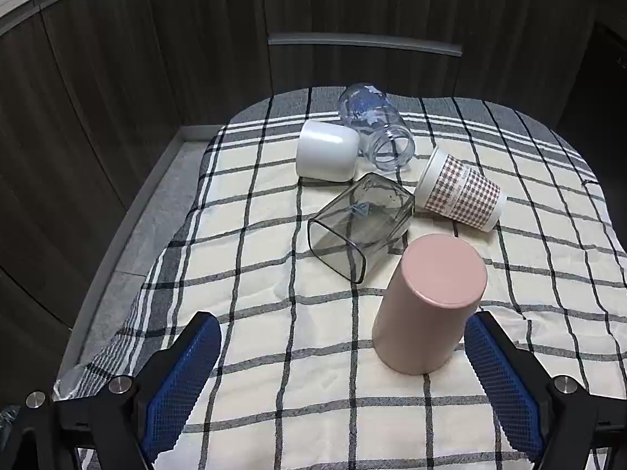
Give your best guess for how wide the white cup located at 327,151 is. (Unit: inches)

2.7 in

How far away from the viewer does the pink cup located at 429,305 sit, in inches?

7.6 in

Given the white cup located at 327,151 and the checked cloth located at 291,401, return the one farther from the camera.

the white cup

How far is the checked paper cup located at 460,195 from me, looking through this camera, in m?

0.334 m

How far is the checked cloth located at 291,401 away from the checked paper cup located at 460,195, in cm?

25.3 cm

